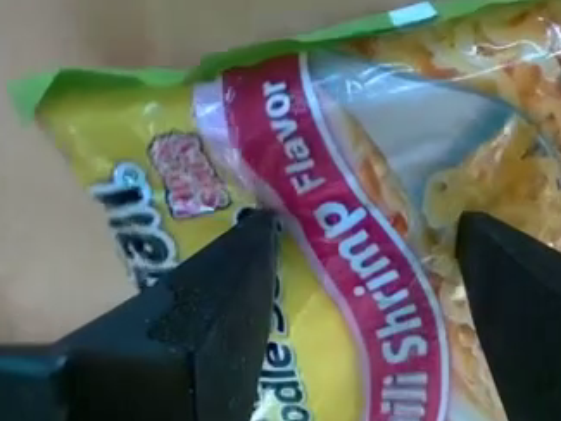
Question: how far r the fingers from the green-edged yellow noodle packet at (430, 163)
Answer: 19 mm

